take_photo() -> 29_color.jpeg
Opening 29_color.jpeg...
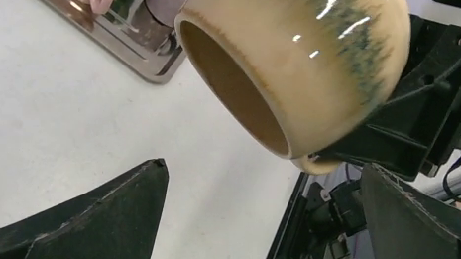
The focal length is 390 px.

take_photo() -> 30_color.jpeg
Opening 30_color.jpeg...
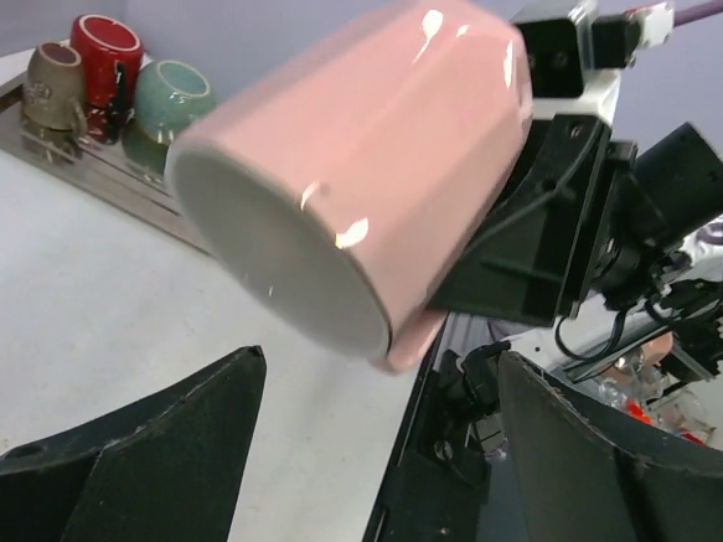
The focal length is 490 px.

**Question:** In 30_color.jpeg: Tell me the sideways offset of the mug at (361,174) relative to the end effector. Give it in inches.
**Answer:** left: 0.1 inches

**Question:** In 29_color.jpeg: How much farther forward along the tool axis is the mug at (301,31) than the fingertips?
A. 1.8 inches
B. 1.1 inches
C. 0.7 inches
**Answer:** A

